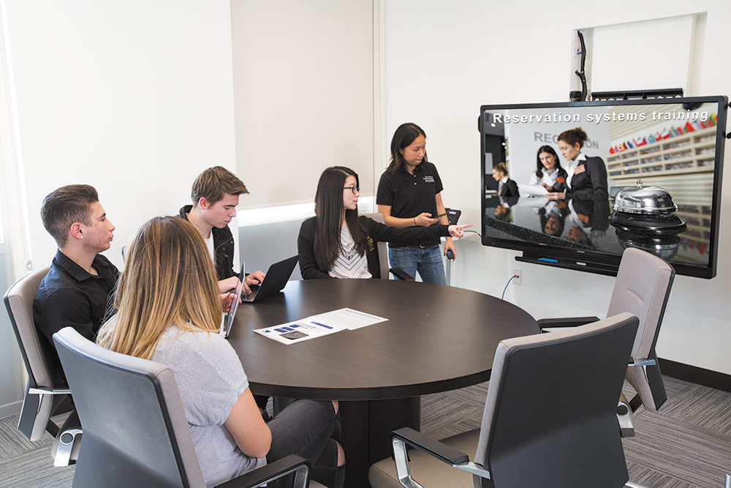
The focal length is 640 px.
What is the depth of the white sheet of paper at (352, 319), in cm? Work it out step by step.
Edge pixels: (317, 315), (387, 319)
Actual size ≈ 27.8 cm
Size in pixels = √((387 - 317)² + (319 - 315)²) = 70 px
Distance = focal length × actual size / size in pixels = 640 × 27.8 / 70 = 254.2 cm
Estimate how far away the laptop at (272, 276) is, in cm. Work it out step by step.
Edge pixels: (295, 255), (254, 302)
Actual size ≈ 27.5 cm
Size in pixels = √((295 - 254)² + (302 - 255)²) = 62 px
Distance = focal length × actual size / size in pixels = 640 × 27.5 / 62 = 283.9 cm
